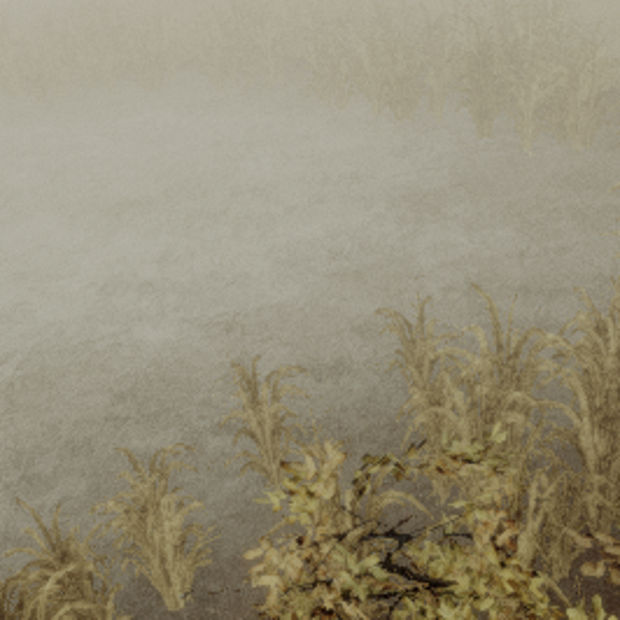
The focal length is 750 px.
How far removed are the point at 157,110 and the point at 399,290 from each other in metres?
9.59

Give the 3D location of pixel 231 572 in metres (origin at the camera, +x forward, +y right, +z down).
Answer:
(6.44, -0.65, 2.14)

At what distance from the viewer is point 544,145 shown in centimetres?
1244

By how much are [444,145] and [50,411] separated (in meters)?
8.05

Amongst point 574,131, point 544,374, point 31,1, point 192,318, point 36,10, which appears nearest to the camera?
point 544,374

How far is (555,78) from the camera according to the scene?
1164 centimetres

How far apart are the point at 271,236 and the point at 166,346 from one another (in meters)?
2.75

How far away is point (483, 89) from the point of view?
12450 mm

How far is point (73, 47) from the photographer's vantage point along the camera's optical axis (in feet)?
62.9

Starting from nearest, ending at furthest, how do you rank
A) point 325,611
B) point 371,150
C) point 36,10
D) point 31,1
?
1. point 325,611
2. point 371,150
3. point 36,10
4. point 31,1

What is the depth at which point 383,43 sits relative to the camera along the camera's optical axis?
14039 millimetres

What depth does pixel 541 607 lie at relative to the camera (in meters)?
2.82

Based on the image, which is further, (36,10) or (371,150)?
(36,10)

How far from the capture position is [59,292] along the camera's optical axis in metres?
10.6

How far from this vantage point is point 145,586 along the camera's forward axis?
6.44 m

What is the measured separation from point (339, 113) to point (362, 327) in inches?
291

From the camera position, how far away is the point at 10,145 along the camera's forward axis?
16059 millimetres

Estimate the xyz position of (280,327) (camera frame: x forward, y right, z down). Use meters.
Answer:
(9.22, -0.37, 0.18)

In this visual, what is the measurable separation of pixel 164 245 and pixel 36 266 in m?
2.00

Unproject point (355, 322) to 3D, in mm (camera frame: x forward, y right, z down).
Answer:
(9093, 541, 120)

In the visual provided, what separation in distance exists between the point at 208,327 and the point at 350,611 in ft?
23.9

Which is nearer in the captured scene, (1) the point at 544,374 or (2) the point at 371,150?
(1) the point at 544,374

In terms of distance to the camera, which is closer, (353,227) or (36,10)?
(353,227)
